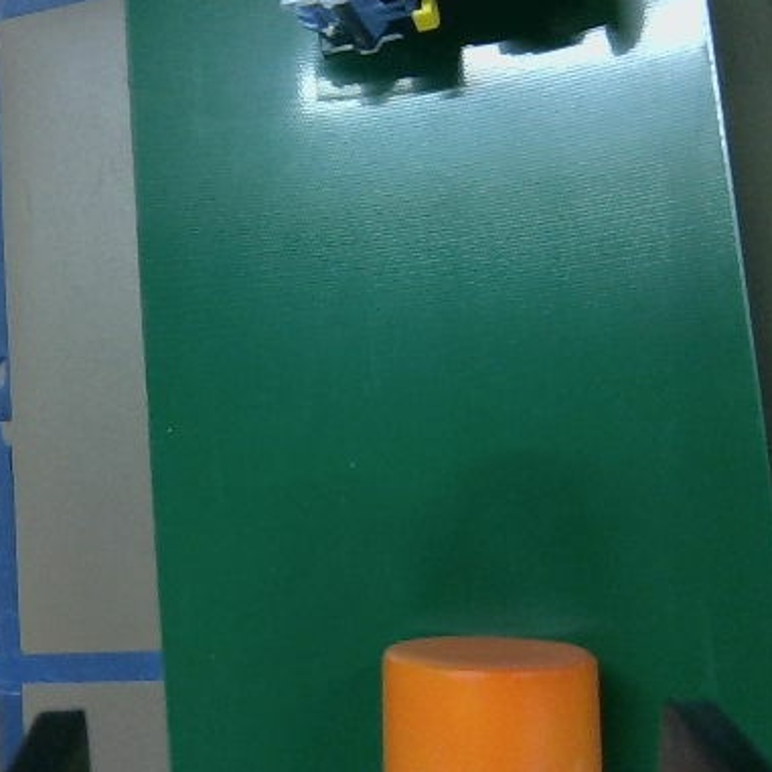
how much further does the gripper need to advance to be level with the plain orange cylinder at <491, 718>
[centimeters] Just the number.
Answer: 3.2
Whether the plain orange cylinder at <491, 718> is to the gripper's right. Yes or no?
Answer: Yes
